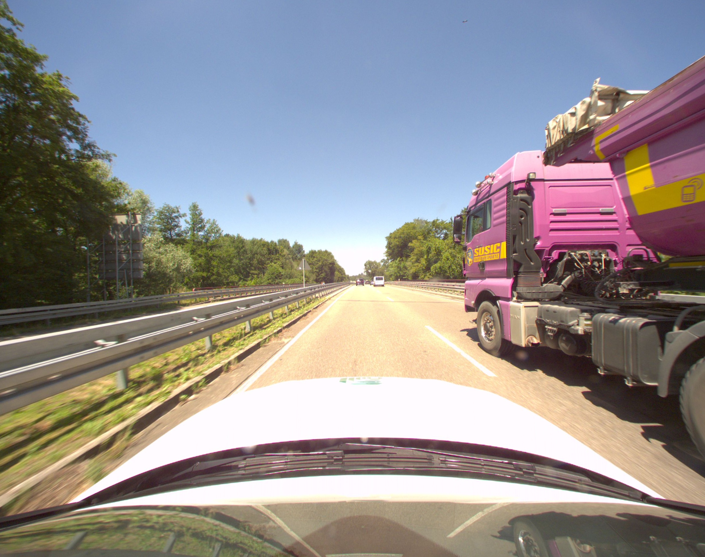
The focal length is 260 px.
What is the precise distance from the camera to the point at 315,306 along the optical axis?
13.0 m

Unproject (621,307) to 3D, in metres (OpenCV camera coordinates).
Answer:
(3.03, 0.34, 3.03)

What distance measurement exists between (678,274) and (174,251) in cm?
3587

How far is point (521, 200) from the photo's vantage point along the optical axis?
161 inches

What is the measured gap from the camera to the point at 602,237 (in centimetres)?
360

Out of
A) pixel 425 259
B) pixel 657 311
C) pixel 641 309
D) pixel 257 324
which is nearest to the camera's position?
pixel 657 311

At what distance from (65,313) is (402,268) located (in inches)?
2039

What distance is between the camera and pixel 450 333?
22.2 ft

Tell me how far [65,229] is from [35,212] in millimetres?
1931

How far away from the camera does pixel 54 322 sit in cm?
1318

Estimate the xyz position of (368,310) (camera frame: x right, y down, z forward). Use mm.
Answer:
(494, 1437, 11438)

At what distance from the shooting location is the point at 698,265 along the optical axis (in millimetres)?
2583

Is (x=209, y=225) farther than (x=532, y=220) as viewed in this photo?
Yes

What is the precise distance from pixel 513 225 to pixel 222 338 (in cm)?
652

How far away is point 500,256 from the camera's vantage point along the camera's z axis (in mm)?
4713

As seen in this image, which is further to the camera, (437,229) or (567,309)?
(437,229)

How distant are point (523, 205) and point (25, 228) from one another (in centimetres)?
2031

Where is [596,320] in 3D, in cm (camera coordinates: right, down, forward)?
(278, 50, 307)

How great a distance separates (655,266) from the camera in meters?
3.41

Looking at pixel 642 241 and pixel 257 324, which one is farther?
pixel 257 324

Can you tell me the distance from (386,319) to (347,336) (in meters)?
2.76

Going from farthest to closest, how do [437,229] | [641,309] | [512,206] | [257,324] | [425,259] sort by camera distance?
[437,229], [425,259], [257,324], [512,206], [641,309]

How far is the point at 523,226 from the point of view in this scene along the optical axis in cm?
401
